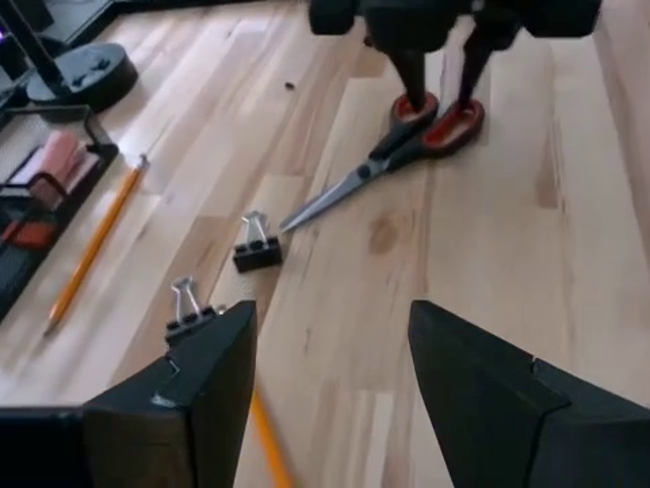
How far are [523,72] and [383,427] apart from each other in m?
0.34

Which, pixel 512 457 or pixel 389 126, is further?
pixel 389 126

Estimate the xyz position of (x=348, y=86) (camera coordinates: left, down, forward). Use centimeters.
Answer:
(-2.3, -15.6, 43.6)

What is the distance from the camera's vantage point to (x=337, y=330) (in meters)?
0.27

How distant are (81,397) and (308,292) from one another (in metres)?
0.16

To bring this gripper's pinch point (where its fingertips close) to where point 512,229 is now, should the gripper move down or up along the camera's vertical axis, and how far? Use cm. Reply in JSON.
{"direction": "up", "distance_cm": 2.9}

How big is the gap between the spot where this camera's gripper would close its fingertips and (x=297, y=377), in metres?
0.16

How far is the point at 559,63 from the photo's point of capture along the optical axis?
1.330 feet

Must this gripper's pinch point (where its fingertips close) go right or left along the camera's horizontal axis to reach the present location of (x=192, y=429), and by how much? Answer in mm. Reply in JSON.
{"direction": "left", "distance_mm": 22}

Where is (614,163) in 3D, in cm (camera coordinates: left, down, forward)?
(-20.6, -5.7, 32.1)

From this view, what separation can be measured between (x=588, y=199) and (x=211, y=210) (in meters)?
0.28

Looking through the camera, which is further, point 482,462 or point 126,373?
point 126,373

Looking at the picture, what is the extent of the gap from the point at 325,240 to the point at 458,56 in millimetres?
255

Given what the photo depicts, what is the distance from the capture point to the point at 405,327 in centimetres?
26.5

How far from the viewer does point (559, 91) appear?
0.38 m

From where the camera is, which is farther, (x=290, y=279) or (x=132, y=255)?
(x=132, y=255)

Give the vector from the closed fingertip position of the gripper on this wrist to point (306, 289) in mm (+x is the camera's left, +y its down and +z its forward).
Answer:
(17, 10, 183)

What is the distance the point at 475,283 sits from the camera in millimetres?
277

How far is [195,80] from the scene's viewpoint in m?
0.49

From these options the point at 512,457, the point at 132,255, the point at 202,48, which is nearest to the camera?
the point at 512,457

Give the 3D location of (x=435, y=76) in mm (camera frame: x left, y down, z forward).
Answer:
(-104, -159, 423)

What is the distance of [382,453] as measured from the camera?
0.22 metres

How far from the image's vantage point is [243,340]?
0.279ft

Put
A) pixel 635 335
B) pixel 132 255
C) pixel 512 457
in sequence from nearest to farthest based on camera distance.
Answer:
1. pixel 512 457
2. pixel 635 335
3. pixel 132 255

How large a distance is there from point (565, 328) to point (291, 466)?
0.552 ft

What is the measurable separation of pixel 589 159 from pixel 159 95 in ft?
1.40

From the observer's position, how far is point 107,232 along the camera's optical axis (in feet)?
1.18
